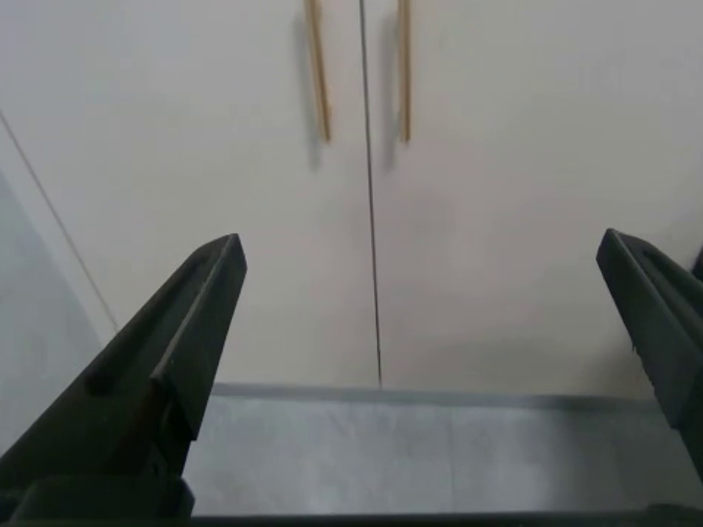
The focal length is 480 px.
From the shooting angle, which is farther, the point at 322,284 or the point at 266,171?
the point at 322,284

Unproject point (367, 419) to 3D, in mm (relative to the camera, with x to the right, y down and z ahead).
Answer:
(31, 282, 866)

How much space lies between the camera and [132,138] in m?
0.551

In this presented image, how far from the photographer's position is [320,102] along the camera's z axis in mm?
463

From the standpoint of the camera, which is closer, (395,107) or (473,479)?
(395,107)

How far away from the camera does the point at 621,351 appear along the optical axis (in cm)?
68.0

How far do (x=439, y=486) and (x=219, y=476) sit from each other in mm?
367

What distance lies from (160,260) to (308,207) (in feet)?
0.746

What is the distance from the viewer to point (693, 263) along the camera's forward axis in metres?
0.570

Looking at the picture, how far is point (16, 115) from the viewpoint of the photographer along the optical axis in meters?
0.552

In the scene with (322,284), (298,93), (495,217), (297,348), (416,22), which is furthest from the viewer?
(297,348)

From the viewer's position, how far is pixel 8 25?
491mm

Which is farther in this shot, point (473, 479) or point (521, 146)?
point (473, 479)

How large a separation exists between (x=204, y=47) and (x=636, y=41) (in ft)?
1.343

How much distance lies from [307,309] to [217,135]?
26.8 centimetres

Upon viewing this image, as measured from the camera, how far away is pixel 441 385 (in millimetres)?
770

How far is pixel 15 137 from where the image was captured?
1.867 feet

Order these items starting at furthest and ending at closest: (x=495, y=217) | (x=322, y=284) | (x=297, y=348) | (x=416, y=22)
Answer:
(x=297, y=348) → (x=322, y=284) → (x=495, y=217) → (x=416, y=22)

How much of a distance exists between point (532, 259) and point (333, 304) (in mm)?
275

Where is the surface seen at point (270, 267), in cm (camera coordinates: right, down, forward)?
(-10.6, 0.6, 64.8)

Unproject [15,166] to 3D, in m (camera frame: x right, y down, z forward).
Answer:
(-0.394, -0.114, 0.594)

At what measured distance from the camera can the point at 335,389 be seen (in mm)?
881

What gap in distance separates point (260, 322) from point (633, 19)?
579 mm
